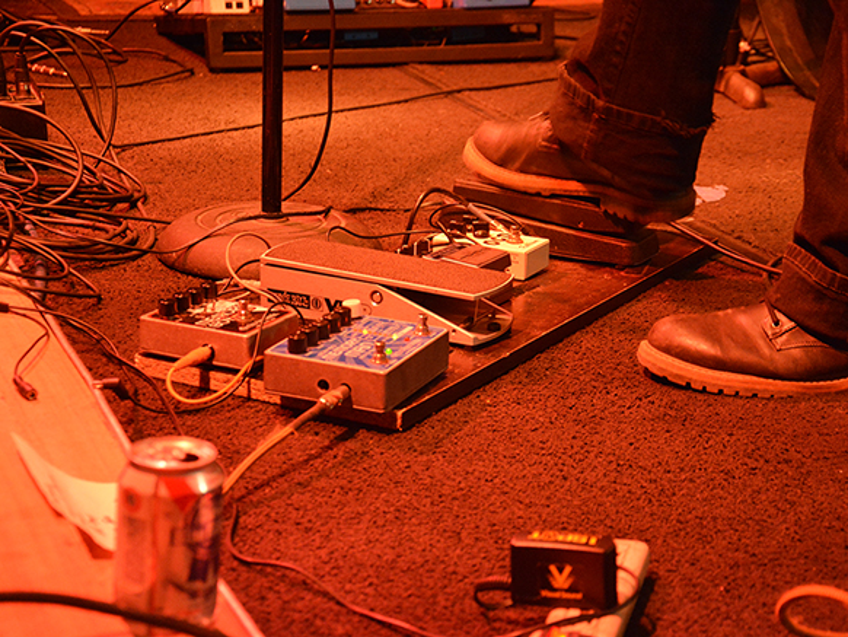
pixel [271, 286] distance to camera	134 cm.
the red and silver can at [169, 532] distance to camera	84 cm.
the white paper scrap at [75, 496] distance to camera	96 cm.
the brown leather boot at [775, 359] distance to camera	131 cm.
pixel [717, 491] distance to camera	113 cm.
